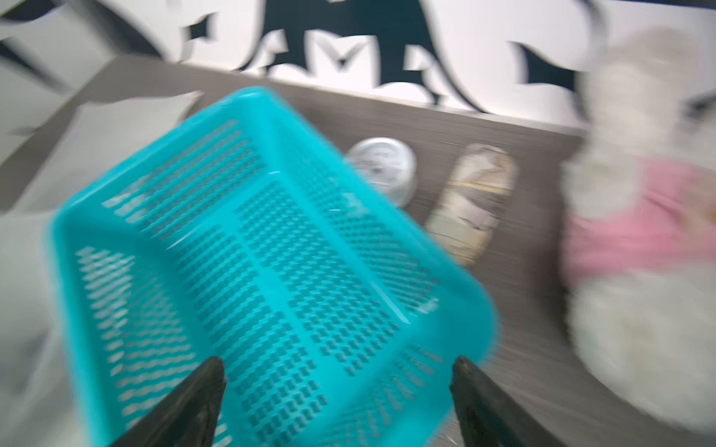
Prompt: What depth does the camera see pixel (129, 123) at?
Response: 18.6 inches.

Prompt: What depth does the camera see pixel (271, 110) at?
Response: 11.4 inches.

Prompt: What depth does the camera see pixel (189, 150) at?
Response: 11.5 inches.

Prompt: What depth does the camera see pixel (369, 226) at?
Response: 9.7 inches.

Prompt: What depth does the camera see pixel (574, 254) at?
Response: 9.2 inches.

